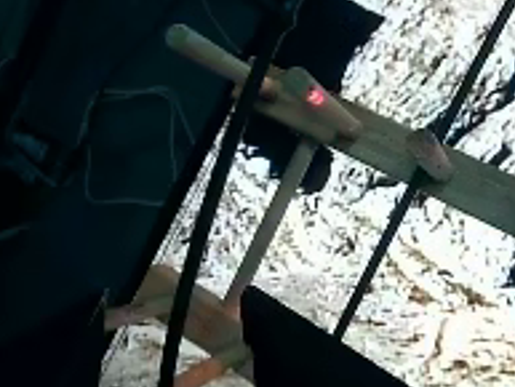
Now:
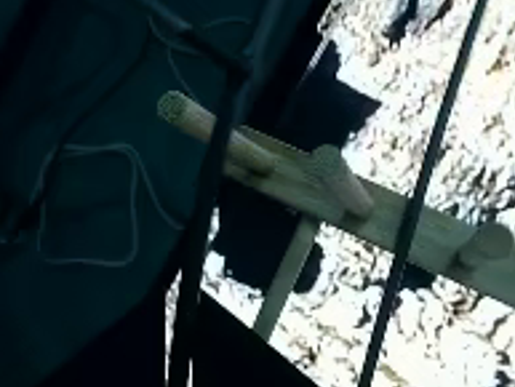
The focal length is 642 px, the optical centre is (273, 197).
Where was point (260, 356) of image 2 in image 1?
on the gripper
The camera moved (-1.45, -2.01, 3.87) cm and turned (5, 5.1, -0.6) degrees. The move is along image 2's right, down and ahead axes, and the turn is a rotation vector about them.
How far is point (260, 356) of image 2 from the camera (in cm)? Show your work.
In image 1: it moves with the camera, so can't triangulate
Estimated depth ≈ 11.9 cm
